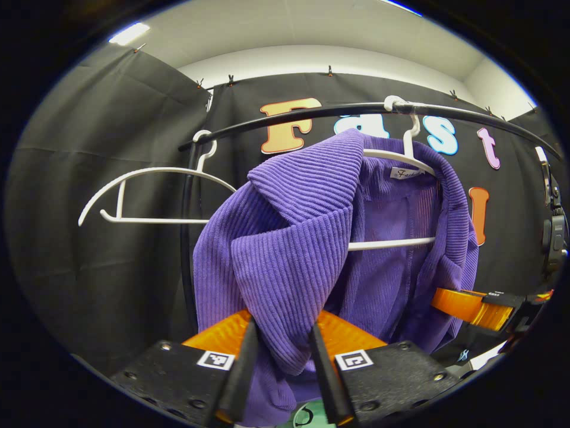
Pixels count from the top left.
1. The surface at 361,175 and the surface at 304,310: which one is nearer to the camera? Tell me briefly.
The surface at 304,310, it seems.
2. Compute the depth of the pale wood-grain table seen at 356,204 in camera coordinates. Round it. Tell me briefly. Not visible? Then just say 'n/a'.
n/a
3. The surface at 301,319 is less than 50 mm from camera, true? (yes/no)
no
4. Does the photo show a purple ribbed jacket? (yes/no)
yes
